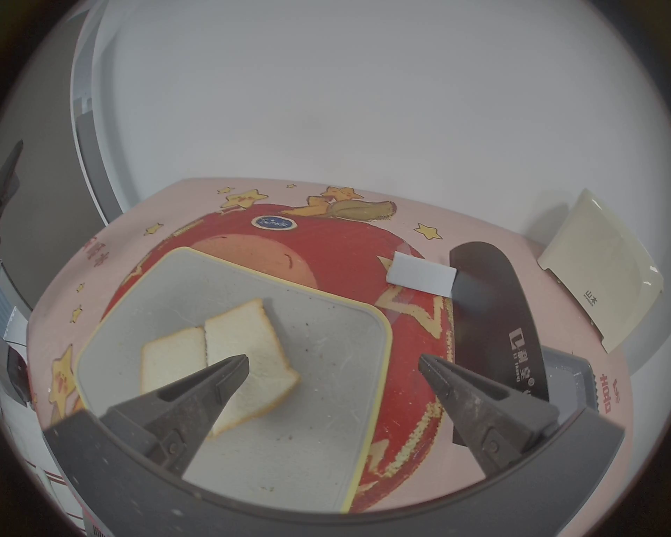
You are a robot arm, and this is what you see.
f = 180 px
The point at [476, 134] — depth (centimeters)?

roughly 21 cm

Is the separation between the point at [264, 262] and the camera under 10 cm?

no

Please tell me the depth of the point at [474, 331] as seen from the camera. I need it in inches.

roughly 4 in

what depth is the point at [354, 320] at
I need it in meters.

roughly 0.14 m

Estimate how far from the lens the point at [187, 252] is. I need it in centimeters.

roughly 18 cm

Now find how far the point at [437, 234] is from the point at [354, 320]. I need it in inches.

roughly 8 in

